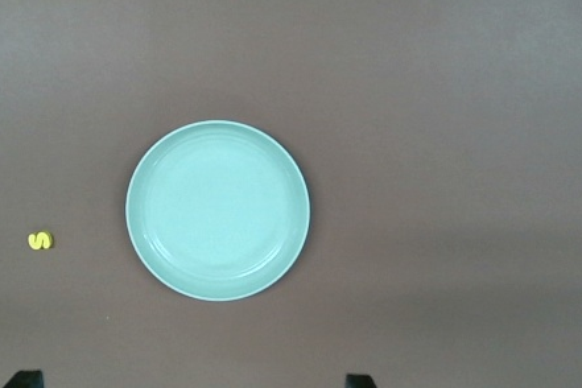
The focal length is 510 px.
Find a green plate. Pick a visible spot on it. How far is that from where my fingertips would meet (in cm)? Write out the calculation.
Where the fingertips would meet: pixel (199, 386), depth ≈ 16.4 cm
Green plate: pixel (218, 210), depth ≈ 57.0 cm
Forward = object depth - fingertip depth = 57.0 - 16.4 = 40.6 cm
Right of the fingertips ≈ -0.5 cm
Down from the fingertips ≈ -4.8 cm
Total distance = √(forward² + right² + down²) = √(40.6² + (-0.5)² + (-4.8)²) = 40.9 cm
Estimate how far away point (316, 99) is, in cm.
55.0
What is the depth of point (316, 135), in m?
0.56
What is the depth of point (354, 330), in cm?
59.0
